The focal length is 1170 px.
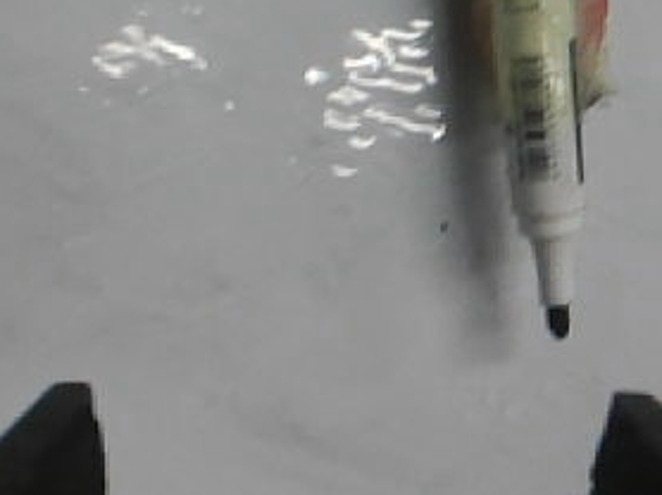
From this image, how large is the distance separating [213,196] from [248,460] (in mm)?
54

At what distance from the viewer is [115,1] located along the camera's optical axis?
212 millimetres

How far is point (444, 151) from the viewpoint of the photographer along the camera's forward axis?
0.774ft

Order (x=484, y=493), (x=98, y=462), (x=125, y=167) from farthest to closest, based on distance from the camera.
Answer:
(x=484, y=493), (x=125, y=167), (x=98, y=462)

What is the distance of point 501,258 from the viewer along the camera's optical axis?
245 millimetres

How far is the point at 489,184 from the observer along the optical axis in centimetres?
24.0

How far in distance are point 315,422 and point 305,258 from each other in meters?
0.034

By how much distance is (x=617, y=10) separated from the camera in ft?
0.786

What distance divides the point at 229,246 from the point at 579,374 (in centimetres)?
8.3

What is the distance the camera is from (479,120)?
0.778 ft

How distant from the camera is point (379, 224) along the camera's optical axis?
0.236 metres

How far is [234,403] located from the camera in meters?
0.236

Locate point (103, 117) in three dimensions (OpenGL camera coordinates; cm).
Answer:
(-4.2, 2.4, -21.6)

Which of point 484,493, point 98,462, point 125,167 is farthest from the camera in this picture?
point 484,493

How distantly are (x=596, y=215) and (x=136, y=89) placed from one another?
101 millimetres

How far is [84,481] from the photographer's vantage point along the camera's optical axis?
3.67 inches

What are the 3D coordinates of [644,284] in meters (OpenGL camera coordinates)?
(0.068, -0.008, -0.255)

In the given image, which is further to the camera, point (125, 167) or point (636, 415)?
point (125, 167)

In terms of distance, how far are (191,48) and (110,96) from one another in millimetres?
17

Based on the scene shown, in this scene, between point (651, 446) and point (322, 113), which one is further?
point (322, 113)

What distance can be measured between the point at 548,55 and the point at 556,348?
0.217 ft

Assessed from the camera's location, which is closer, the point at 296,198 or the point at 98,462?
the point at 98,462

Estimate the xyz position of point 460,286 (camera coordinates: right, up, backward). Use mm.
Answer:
(27, -8, -244)
